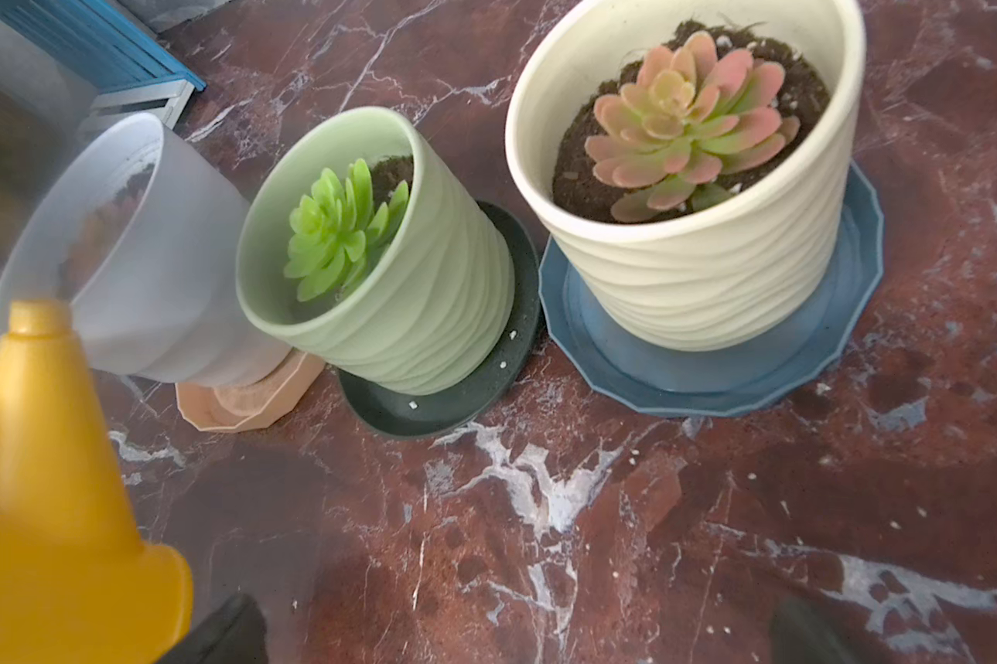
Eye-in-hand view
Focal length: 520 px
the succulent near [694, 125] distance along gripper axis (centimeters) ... 11.0
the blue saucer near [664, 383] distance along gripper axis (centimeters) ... 12.5
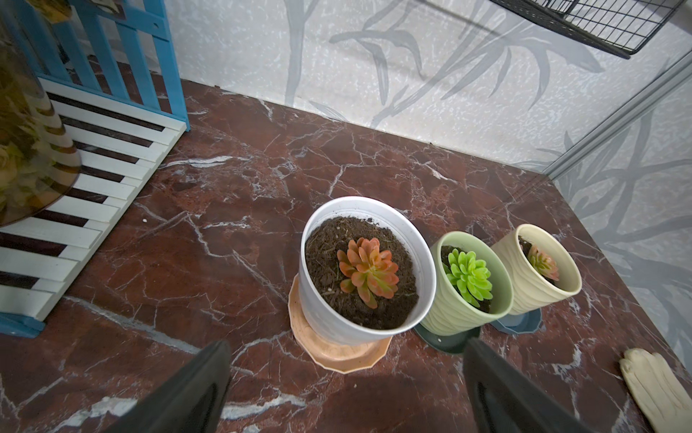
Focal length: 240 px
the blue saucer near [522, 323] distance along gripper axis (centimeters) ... 20.8
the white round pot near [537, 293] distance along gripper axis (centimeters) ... 18.2
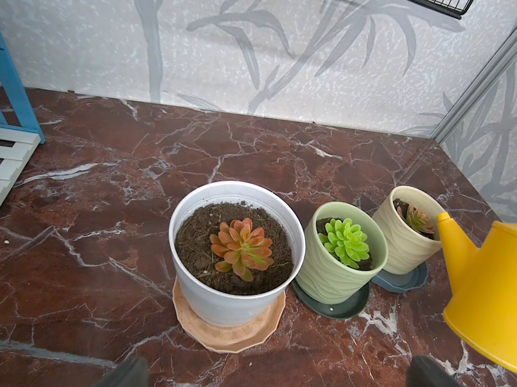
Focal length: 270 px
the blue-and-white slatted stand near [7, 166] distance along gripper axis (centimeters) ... 26.8
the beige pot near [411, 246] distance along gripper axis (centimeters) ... 26.0
